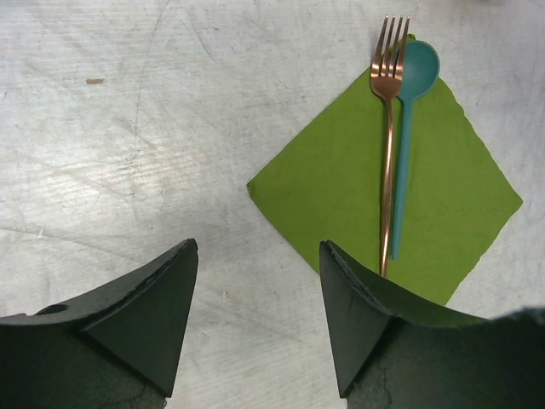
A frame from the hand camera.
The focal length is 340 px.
<question>Please identify which of the teal round-bowled metal spoon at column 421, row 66 and the lime-green square paper napkin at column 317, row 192 is closest to the gripper fingertips.</question>
<answer>lime-green square paper napkin</answer>
<question>the fork less than 46 cm from the end effector fingertips</question>
<answer>yep</answer>
